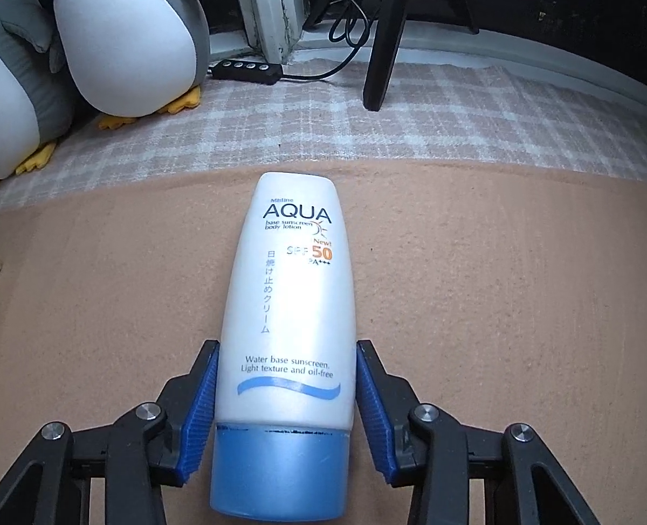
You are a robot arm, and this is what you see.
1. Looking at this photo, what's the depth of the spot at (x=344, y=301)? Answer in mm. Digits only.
116
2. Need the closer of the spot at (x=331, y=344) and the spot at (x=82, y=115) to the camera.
spot at (x=331, y=344)
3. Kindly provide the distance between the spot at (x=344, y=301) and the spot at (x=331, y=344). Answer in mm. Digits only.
18
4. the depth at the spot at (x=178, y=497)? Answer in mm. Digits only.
106
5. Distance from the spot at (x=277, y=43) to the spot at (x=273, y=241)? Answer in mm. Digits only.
240
